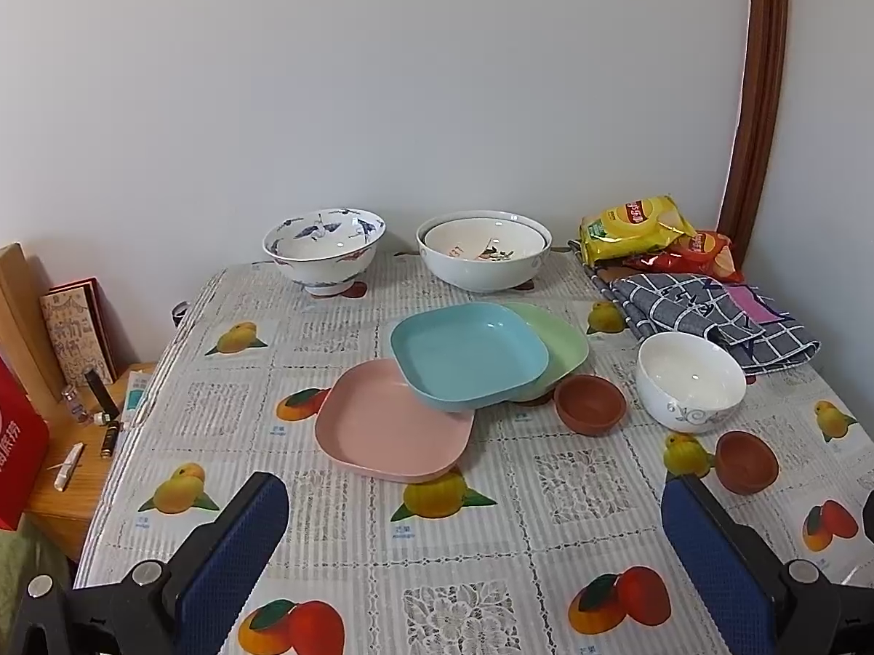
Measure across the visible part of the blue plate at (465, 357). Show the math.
True span ≈ 14.1 cm
Opposite edges: (402, 372), (539, 338)
Span in pixels = √((539 - 402)² + (372 - 338)²) = 141 px
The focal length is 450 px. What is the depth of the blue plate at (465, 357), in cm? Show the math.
Distance = focal length · true span / span in pixels = 450 · 14.1 / 141 = 45.0 cm
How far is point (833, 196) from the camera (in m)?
0.541
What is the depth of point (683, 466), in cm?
39.8
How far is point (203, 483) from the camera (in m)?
0.354
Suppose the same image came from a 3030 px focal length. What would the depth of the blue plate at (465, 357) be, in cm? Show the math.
Distance = focal length · true span / span in pixels = 3030 · 14.1 / 141 = 303.0 cm
